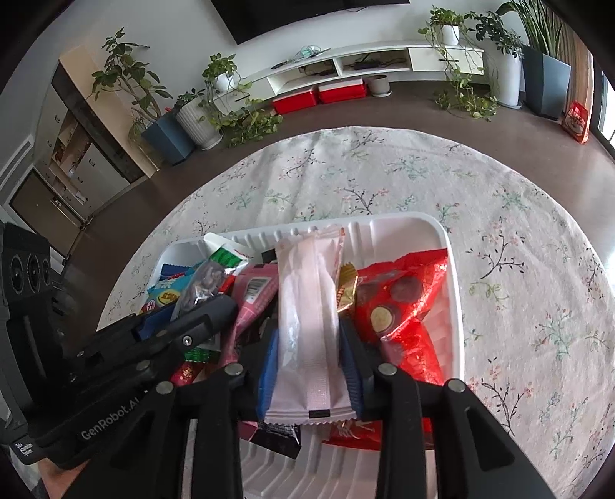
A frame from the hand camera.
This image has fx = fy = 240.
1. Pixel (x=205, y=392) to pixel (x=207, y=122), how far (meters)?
2.19
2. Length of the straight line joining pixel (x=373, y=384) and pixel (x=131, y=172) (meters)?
3.45
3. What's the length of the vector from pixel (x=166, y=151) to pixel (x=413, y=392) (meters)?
2.60
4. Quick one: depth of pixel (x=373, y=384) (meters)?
0.07
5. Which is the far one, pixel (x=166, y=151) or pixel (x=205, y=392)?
pixel (x=166, y=151)
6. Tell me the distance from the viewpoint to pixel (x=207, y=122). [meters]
1.62
